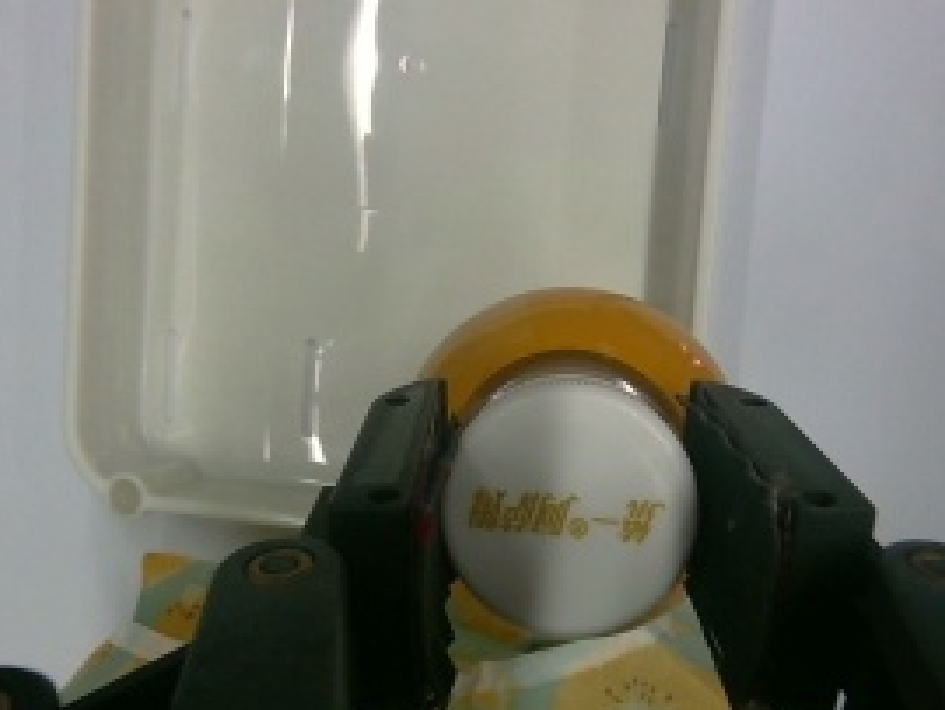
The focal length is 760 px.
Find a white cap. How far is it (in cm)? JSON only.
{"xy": [572, 494], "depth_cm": 9.2}
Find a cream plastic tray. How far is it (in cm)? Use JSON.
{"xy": [369, 166], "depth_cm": 27.0}
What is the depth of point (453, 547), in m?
0.094
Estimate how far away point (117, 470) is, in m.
0.262
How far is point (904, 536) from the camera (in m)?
0.261
